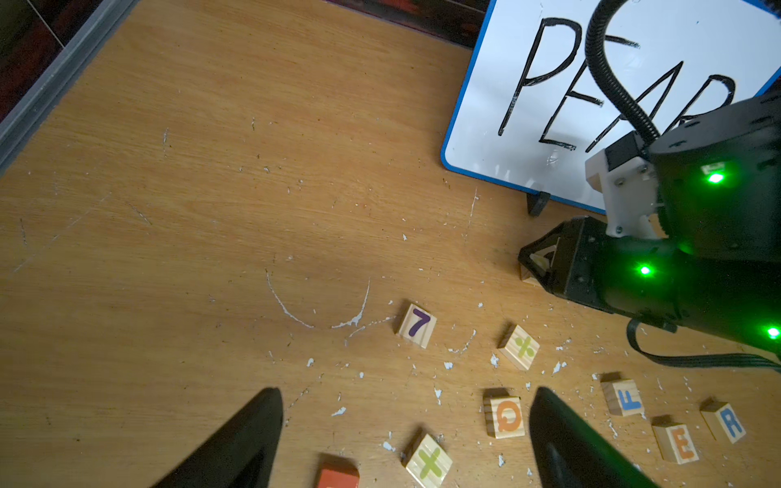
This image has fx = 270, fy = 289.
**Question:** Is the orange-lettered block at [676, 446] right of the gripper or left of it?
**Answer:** right

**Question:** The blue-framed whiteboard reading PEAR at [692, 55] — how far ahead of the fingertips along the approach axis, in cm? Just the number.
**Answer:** 25.1

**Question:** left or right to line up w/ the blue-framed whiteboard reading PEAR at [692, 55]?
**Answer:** right

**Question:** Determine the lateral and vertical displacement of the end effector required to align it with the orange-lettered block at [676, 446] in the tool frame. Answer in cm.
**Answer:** right: 29.7 / down: 22.0

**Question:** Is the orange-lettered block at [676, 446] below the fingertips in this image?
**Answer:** yes

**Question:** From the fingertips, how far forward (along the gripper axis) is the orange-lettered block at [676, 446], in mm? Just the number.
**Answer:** 104

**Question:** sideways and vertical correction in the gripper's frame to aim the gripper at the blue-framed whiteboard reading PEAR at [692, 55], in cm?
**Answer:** right: 28.8 / up: 12.3

